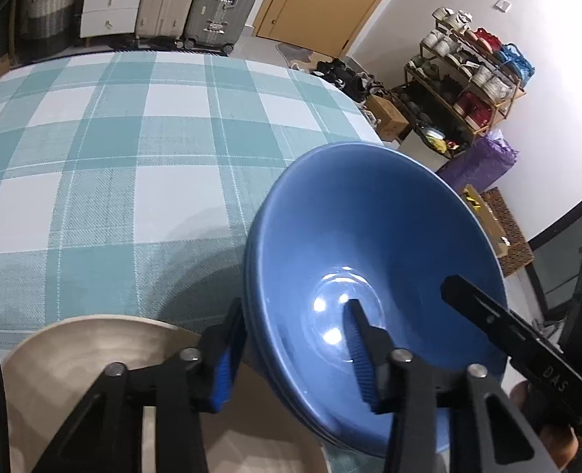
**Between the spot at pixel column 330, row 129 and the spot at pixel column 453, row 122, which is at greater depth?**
the spot at pixel column 453, row 122

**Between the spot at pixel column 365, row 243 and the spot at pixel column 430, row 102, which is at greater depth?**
the spot at pixel column 430, row 102

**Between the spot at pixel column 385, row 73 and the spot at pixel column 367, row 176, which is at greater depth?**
the spot at pixel column 385, row 73

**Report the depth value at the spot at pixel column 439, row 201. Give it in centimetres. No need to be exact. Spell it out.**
seventeen centimetres

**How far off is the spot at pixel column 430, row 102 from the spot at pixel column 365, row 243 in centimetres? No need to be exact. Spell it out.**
two hundred three centimetres

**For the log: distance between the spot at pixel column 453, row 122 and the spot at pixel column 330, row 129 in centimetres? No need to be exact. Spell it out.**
one hundred sixty-eight centimetres

